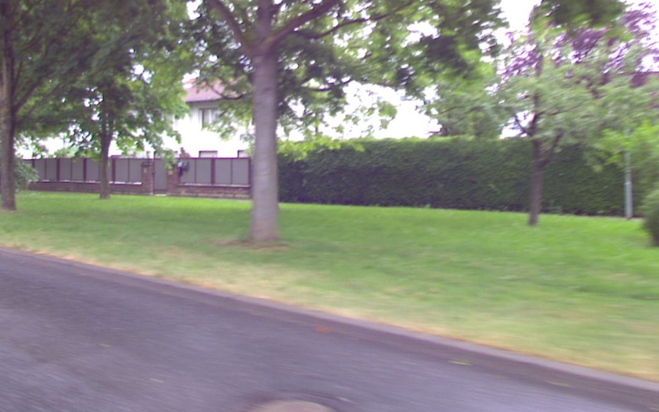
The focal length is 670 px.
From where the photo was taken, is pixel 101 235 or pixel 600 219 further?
pixel 600 219

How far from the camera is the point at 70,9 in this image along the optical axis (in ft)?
56.9

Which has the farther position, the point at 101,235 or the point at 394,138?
the point at 394,138

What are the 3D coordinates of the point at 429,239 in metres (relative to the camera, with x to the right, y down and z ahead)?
(1.75, 0.54, 11.85)

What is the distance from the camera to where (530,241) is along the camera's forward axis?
12.1 meters

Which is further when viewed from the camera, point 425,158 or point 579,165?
point 425,158

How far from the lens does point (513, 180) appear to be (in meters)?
22.8

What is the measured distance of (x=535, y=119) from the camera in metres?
17.0

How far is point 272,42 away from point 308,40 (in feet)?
9.14

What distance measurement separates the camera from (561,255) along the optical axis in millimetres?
10092

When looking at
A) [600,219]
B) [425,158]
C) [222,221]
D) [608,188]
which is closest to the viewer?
[222,221]

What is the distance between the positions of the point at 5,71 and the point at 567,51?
1439cm

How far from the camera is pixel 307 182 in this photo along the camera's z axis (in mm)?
27256

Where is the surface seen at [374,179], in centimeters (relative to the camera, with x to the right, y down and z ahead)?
(171, -100, 2569)

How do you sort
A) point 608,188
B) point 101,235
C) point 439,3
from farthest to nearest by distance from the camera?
point 608,188 → point 439,3 → point 101,235

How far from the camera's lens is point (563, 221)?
58.4 ft

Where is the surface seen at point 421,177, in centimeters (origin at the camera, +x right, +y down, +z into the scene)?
(336, -103, 2461)

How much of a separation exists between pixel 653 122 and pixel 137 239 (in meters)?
11.7

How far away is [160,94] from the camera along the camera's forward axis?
25.1 metres

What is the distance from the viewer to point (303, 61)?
1294 centimetres

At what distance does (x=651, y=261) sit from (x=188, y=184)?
83.5ft

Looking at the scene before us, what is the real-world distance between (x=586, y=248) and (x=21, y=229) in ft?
31.7

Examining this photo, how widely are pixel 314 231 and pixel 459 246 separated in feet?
10.4
